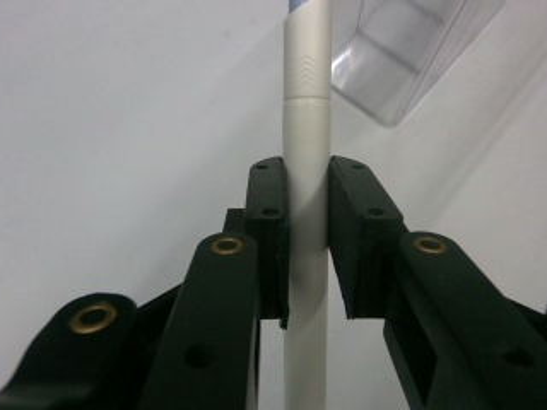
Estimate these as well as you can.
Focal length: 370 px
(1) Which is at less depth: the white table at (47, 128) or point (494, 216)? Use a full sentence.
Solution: Depth-wise, of the white table at (47, 128) and point (494, 216), the nearer is point (494, 216).
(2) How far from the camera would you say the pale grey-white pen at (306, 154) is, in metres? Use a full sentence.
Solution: The z-distance from the camera to the pale grey-white pen at (306, 154) is 0.089 metres.
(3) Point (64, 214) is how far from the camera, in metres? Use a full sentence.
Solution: From the lens, point (64, 214) is about 0.212 metres away.
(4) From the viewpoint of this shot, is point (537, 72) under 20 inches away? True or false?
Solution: true
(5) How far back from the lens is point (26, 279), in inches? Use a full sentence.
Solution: Point (26, 279) appears at a camera distance of 7.9 inches.
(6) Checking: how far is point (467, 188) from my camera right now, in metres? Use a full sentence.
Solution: In this image, the depth of point (467, 188) is roughly 0.201 metres.
